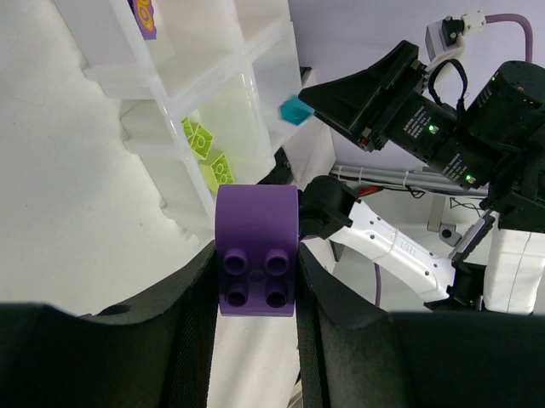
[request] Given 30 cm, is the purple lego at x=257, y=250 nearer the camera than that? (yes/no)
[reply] Yes
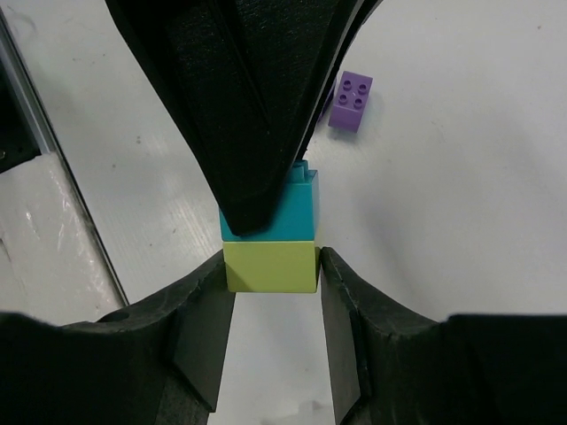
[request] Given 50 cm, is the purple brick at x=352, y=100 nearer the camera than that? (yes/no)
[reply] Yes
